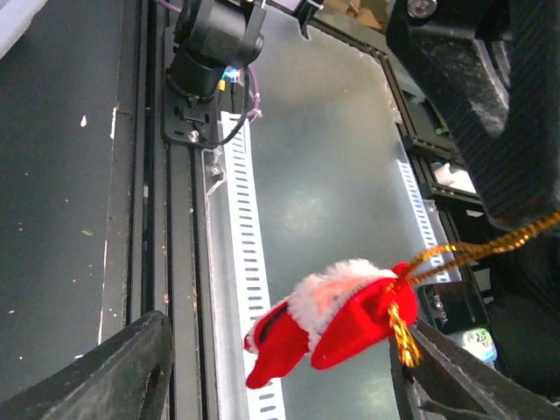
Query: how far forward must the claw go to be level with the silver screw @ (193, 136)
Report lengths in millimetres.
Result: 346 mm.
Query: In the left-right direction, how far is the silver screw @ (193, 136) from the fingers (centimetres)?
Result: Left: 11.3 cm.
